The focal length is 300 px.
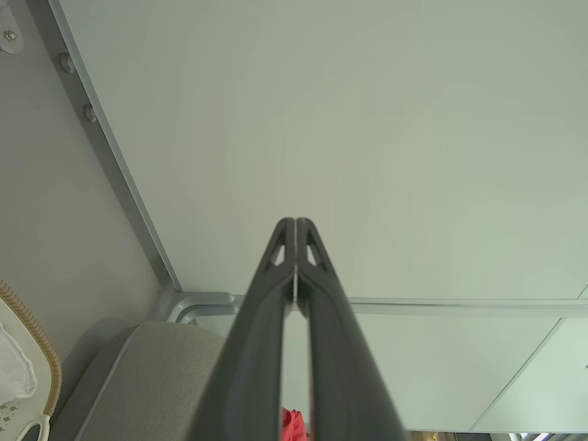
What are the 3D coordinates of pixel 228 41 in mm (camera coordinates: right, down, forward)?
(-110, -304, 488)

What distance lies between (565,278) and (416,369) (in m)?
0.548

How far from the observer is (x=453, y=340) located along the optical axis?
0.934 m

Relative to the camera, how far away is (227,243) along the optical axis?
0.777m

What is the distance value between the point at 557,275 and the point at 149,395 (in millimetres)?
962

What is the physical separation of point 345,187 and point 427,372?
0.816 metres

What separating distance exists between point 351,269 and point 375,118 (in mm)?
411

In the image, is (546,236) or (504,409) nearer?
(546,236)

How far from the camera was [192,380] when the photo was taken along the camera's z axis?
558 millimetres

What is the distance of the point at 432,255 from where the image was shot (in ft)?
2.441

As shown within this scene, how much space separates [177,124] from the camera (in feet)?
1.920

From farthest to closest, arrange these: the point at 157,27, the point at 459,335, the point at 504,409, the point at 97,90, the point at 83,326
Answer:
1. the point at 504,409
2. the point at 459,335
3. the point at 83,326
4. the point at 97,90
5. the point at 157,27

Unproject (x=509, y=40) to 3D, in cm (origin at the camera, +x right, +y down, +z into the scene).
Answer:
(33.3, -27.8, 44.2)

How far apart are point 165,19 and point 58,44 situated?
0.870 feet

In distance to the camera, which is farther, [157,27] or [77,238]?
[77,238]

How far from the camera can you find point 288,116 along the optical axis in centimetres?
56.1

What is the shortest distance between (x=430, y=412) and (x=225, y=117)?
4.651 feet

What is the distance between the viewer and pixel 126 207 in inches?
30.25

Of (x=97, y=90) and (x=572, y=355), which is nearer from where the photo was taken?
(x=97, y=90)

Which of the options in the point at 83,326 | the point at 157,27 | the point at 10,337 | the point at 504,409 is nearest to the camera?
the point at 10,337

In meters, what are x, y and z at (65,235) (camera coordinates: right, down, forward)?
(-0.461, 0.031, 0.581)

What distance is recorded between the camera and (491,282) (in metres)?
0.781

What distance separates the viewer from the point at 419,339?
3.093ft
